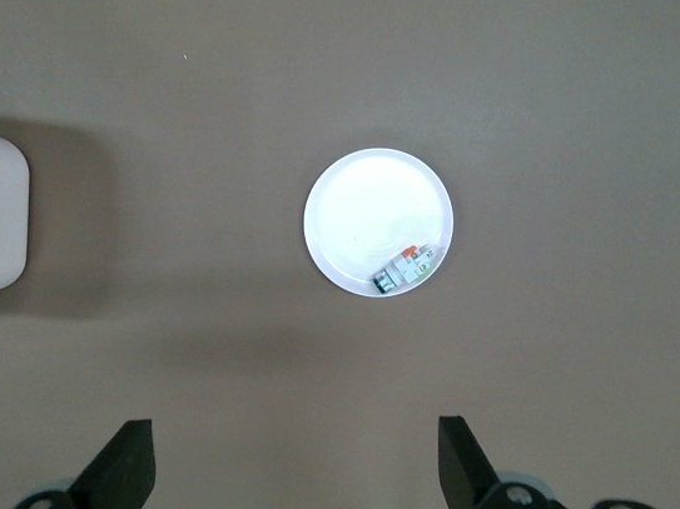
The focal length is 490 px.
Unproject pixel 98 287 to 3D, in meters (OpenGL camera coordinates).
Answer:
(-0.325, -0.044, -0.641)

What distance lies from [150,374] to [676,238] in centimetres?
71.0

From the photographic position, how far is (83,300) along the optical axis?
64.4cm

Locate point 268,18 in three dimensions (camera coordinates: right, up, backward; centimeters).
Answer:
(-8.8, 29.3, -59.2)

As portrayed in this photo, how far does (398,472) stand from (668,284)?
1.410ft

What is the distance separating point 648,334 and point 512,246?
213mm

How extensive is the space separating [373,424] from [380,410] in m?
0.021

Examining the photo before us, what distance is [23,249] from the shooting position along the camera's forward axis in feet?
2.030

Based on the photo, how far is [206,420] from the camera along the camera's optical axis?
2.171ft

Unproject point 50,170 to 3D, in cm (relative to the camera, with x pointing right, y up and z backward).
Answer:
(-38.0, 11.0, -62.1)

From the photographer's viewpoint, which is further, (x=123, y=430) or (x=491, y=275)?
(x=491, y=275)

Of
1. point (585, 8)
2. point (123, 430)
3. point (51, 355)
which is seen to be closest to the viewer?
point (123, 430)

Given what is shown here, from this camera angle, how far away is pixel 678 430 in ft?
2.135

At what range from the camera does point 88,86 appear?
60.7 centimetres

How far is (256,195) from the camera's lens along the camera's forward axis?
62.1 cm

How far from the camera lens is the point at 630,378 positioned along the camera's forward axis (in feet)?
2.109

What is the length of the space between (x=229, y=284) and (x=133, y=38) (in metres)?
0.335

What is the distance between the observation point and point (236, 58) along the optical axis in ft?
1.965

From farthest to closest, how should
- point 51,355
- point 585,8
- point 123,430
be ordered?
point 51,355, point 585,8, point 123,430

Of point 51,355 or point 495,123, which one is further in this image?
point 51,355

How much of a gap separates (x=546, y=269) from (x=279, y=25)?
0.456 metres

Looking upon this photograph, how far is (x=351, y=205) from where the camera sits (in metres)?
0.617

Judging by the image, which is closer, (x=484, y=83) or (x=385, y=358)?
(x=484, y=83)
